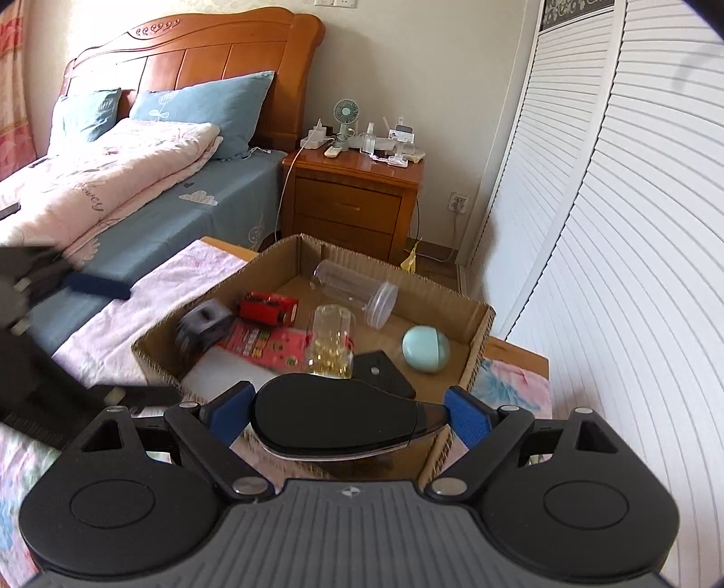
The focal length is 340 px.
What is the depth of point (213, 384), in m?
0.249
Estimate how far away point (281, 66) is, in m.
1.013
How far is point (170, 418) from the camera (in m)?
0.077
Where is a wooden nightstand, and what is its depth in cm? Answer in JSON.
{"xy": [355, 203], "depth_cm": 110.7}
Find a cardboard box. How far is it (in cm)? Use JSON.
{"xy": [285, 268], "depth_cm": 40.8}
